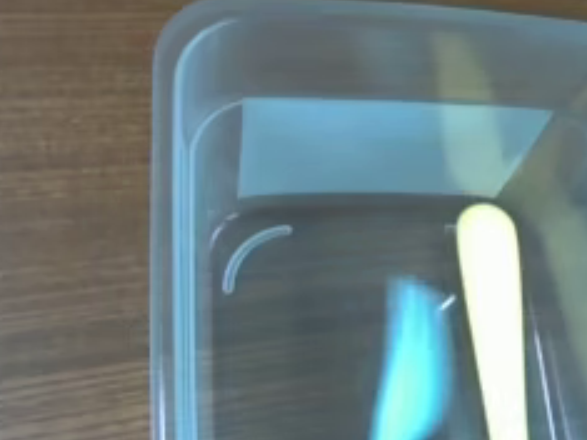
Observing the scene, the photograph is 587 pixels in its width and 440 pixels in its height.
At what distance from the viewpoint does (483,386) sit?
0.880 ft

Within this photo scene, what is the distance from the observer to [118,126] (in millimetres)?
296

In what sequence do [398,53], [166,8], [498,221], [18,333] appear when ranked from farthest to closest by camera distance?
[166,8] → [498,221] → [18,333] → [398,53]

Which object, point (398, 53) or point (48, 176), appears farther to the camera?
point (48, 176)

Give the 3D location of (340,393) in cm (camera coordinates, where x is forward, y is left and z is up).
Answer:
(26.4, -1.6, -5.6)

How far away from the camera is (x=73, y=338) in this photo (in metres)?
0.27

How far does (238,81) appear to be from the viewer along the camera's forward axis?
0.22 meters

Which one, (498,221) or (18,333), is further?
(498,221)

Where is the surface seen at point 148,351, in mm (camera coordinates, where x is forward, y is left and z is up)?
(265, 43, -41)

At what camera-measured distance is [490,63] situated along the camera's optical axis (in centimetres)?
21.4

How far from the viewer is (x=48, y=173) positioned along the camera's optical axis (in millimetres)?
286

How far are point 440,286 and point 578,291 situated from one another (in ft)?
0.16

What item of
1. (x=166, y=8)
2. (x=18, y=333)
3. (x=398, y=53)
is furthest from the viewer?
(x=166, y=8)

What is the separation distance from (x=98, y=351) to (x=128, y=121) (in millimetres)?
80

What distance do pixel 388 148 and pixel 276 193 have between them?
0.05 meters

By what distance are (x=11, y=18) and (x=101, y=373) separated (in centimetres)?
12.8

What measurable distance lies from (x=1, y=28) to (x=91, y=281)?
3.74 inches

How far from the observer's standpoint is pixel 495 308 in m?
0.28

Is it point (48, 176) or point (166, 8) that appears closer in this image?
point (48, 176)

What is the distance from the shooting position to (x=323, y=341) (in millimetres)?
270

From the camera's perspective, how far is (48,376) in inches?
10.24

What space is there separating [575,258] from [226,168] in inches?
4.87

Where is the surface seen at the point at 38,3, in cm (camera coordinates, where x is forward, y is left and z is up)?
(31.2, 8.4, 7.3)
